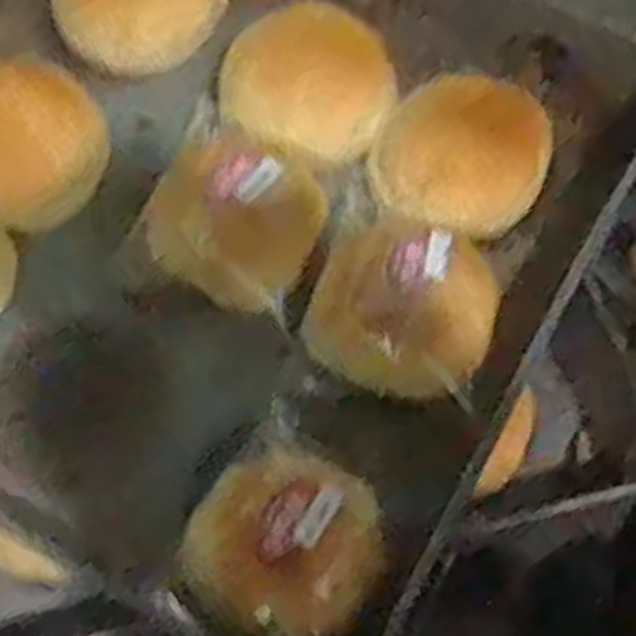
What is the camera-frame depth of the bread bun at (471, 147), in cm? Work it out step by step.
Opposite edges: (366, 158), (553, 158)
Real size across the line of sight ≈ 10.5 cm
Apparent size = 553 − 366 = 187 px
Focal length ≈ 990 px
Distance = focal length × real size / apparent size = 990 × 10.5 / 187 = 55.6 cm
